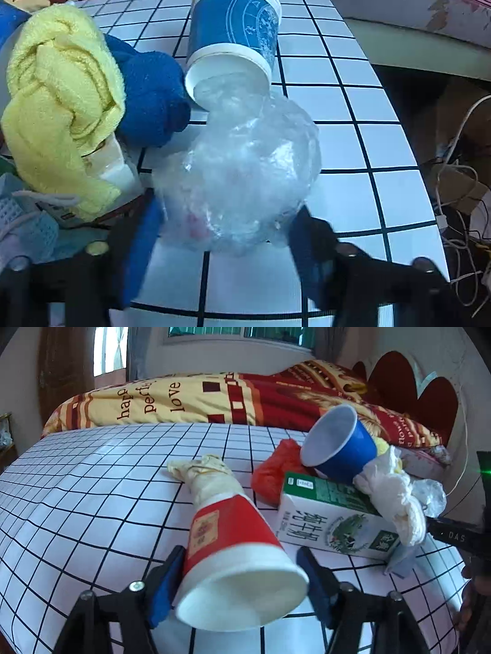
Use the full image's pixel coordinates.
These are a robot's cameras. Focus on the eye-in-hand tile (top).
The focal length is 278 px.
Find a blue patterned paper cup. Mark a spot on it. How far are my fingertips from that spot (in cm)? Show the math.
Where the fingertips would meet: at (222, 200), depth ~ 12.9 cm
Blue patterned paper cup: at (235, 29), depth ~ 15.8 cm
Ahead = object depth - fingertip depth = 15.8 - 12.9 = 2.9 cm
Right of the fingertips ~ 0.8 cm
Down from the fingertips ~ -9.2 cm
Distance = sqrt(ahead**2 + right**2 + down**2) = sqrt(2.9**2 + 0.8**2 + (-9.2)**2) = 9.7 cm
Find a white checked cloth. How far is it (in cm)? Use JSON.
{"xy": [353, 128], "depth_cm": 16.9}
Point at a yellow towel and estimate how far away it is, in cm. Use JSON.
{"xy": [63, 101], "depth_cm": 10.9}
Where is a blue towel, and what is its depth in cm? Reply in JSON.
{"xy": [149, 97], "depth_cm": 14.4}
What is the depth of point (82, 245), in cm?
12.5
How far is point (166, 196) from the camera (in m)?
0.109
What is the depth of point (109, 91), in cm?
12.2
